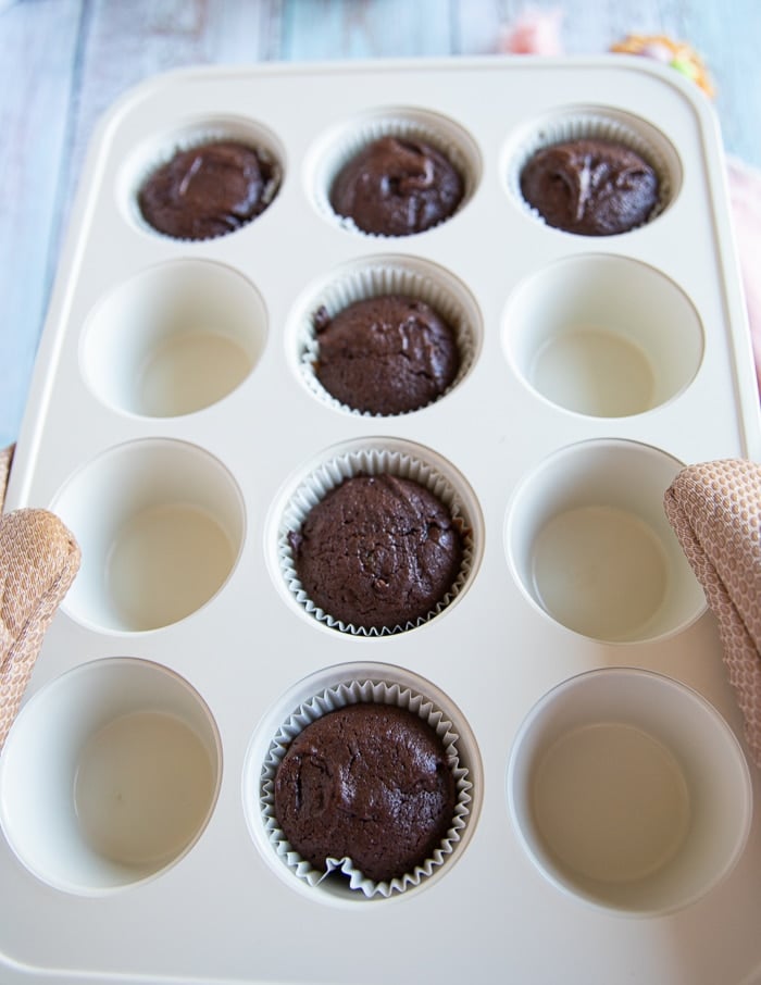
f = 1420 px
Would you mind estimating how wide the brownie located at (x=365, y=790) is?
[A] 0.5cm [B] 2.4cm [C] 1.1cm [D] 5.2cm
D
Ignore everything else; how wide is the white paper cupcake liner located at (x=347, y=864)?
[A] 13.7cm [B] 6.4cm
B
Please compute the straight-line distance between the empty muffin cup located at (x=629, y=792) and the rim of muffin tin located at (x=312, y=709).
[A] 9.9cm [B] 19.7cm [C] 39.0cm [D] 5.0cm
A
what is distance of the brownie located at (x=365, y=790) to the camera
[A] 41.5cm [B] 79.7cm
A
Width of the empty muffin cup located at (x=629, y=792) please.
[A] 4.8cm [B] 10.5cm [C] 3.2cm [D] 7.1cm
D
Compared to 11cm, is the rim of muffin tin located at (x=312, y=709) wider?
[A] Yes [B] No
B
